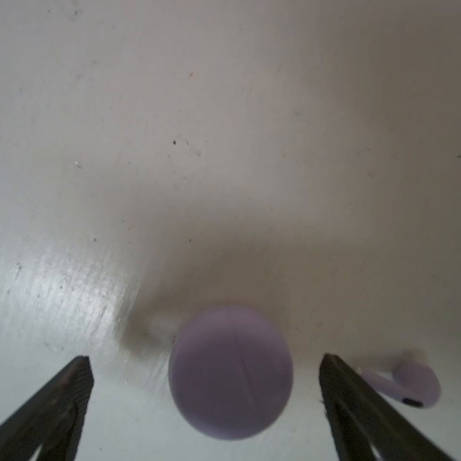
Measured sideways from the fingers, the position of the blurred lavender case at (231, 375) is 0.4 inches to the right.
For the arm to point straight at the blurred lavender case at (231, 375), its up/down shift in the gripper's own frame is 0.2 inches down.
